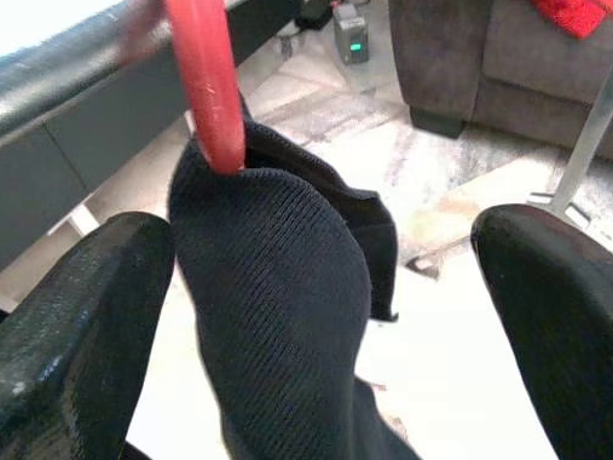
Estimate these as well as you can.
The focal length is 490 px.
<question>Please determine whether the surface at column 244, row 369 is closer to the camera than the surface at column 504, row 190.</question>
<answer>Yes.</answer>
<question>Check whether the surface at column 299, row 130 lies at a greater depth than the surface at column 169, row 268.</question>
<answer>Yes.</answer>
<question>distance from camera to the surface at column 446, row 424? (Unit: cm) Number only.</question>
<answer>79.8</answer>
<question>How much distance separates the camera from the surface at column 463, row 92? (Unit: cm) Number only.</question>
<answer>100.5</answer>
<question>how far away is the surface at column 65, row 168 from the camera in this shot
(Unit: cm) Number only.</question>
<answer>82.6</answer>
<question>Say how far the surface at column 446, row 424 is from the surface at column 299, row 130. (Unit: cm) Number only.</question>
<answer>76.1</answer>
<question>Tell me how far it is between the surface at column 504, row 190 and the surface at column 463, row 92. (Unit: cm) Number only.</question>
<answer>22.9</answer>
